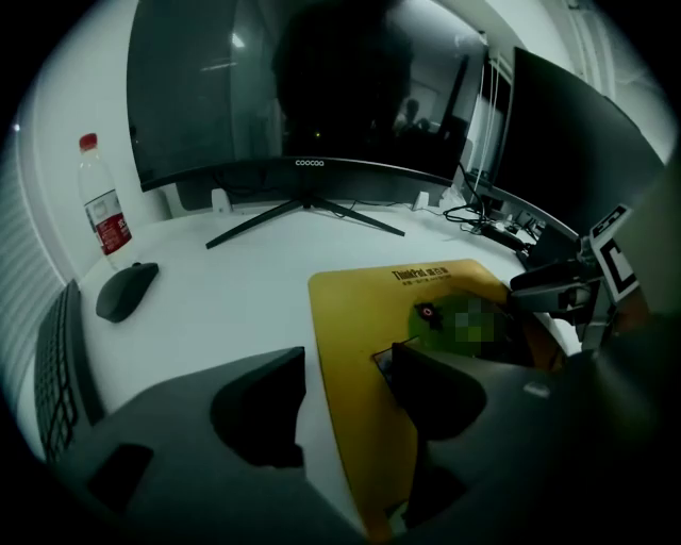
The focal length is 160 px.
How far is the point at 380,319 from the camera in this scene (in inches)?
5.36

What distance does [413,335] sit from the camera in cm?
12.5

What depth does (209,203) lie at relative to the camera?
29.6 centimetres

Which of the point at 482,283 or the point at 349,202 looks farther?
the point at 349,202

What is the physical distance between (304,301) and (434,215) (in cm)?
45.8

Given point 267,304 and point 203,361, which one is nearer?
point 203,361

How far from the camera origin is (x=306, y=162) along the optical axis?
0.216m

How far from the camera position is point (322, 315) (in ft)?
0.445

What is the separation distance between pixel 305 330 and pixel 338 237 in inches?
6.44

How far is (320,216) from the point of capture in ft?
1.038

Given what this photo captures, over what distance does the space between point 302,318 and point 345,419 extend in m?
0.082

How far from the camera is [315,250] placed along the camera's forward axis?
0.215m

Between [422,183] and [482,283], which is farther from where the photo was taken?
[422,183]

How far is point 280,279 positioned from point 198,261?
129mm

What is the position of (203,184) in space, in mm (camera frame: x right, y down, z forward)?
(-298, -183, 254)

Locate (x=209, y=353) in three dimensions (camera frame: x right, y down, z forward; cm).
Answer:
(-10.2, 6.4, 9.3)

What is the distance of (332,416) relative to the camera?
0.255 feet

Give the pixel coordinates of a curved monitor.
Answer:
(310,86)
